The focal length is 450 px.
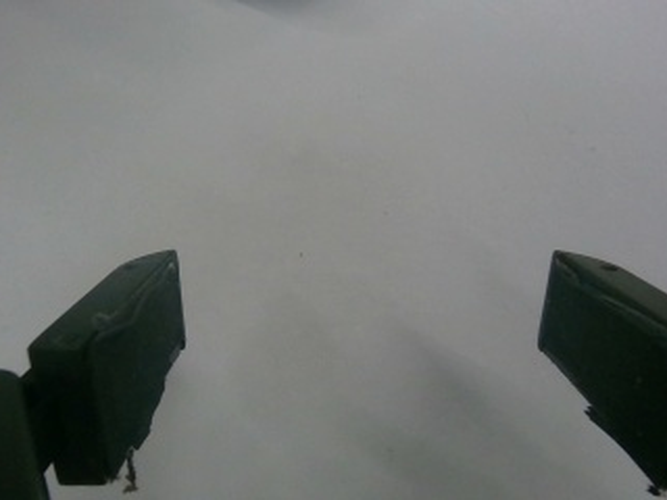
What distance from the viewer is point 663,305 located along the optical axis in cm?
7.2

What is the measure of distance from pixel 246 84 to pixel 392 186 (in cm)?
7.3

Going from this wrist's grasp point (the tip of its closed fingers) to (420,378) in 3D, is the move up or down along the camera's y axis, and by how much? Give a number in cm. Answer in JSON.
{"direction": "down", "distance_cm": 2.9}

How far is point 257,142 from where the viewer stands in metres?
0.16

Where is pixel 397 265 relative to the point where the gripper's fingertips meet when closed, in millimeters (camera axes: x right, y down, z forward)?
(14, -2, 30)

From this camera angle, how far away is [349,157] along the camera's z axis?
0.16 meters

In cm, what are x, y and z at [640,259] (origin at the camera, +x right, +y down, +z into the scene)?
(10.2, 0.3, 15.3)

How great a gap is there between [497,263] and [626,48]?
0.15 meters

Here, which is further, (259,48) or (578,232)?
(259,48)

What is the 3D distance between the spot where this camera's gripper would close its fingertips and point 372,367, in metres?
0.03

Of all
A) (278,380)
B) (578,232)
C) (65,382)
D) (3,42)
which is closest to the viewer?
(65,382)

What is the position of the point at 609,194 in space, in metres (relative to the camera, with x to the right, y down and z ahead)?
(0.100, -0.020, 0.166)

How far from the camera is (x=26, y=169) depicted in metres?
0.15

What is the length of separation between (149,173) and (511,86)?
0.493 ft

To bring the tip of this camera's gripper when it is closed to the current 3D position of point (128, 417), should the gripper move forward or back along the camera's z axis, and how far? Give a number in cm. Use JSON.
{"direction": "back", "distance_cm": 4.0}

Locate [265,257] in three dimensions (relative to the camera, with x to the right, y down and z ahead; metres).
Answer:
(-0.021, 0.002, 0.140)

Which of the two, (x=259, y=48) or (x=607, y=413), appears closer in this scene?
(x=607, y=413)

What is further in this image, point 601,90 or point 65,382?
point 601,90

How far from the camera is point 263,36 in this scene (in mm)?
195

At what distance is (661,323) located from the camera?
0.07 m

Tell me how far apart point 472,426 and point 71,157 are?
15.2 centimetres

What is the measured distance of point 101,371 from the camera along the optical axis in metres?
0.06

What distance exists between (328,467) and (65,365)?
2.84 inches

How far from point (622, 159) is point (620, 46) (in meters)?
0.08

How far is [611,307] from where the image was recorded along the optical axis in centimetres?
7.5

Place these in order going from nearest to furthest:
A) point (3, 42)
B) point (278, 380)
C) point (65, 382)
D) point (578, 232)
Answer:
point (65, 382)
point (278, 380)
point (578, 232)
point (3, 42)

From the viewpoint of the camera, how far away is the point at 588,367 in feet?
0.27
